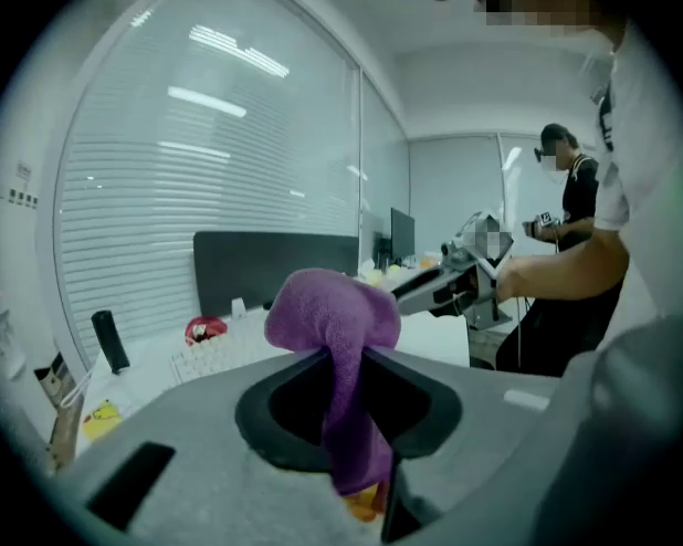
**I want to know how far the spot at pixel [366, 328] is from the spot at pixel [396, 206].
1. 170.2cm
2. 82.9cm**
1

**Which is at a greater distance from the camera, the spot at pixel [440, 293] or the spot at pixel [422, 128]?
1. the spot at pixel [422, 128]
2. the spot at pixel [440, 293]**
1

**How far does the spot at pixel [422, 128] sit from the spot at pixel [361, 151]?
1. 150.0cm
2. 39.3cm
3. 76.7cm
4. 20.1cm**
1

